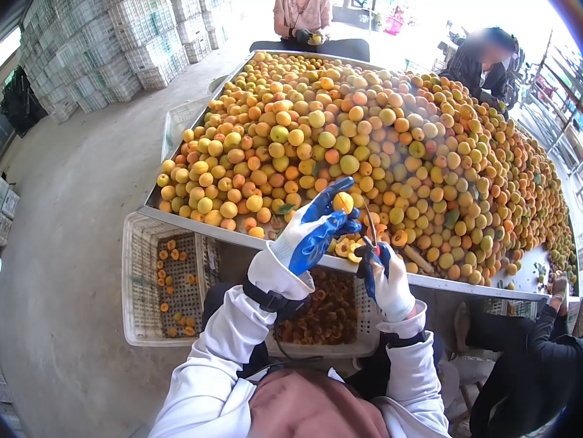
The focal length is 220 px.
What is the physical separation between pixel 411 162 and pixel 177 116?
1.182 meters

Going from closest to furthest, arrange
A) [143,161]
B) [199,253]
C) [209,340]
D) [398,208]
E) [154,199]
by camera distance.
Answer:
[209,340] < [398,208] < [154,199] < [199,253] < [143,161]

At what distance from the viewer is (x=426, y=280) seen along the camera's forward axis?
45.4 centimetres

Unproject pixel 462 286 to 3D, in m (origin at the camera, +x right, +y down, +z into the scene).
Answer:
(0.451, 0.174, 0.437)

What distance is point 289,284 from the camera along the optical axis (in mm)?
317

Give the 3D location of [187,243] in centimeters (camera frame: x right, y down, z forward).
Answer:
(-48.6, 11.5, 96.2)

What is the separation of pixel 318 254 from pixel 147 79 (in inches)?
88.14

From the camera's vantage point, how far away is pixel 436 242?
0.520 meters

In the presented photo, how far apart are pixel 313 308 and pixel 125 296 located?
2.273 ft

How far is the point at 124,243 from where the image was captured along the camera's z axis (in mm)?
682

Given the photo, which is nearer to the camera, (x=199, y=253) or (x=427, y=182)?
(x=427, y=182)

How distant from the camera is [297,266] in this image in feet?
1.052

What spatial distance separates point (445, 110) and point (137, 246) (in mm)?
1215

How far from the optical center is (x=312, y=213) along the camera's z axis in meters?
0.328

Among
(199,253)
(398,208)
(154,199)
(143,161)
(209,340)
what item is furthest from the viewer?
(143,161)

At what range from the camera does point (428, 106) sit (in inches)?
19.72

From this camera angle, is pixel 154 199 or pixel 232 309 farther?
pixel 154 199

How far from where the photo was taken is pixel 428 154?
0.511 meters

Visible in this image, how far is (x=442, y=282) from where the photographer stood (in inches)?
17.70

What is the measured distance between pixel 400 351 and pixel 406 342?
1.8 cm

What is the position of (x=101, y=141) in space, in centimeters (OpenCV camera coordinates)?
(-159.4, -66.1, 129.1)

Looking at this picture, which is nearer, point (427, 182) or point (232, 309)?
point (232, 309)

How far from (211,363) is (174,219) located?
1.262 ft
